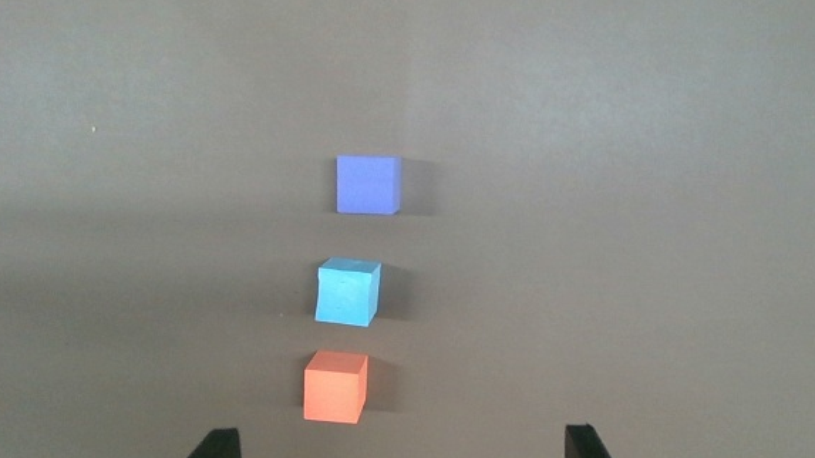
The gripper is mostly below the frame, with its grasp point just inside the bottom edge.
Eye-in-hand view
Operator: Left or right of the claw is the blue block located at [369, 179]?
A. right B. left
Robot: B
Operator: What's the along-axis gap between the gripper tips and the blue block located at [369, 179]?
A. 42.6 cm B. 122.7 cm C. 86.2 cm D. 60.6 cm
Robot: A
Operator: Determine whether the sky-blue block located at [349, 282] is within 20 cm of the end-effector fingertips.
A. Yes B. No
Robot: B
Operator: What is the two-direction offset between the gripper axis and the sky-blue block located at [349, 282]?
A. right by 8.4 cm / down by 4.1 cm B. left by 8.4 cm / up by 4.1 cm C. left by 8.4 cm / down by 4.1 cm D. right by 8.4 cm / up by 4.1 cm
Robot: C
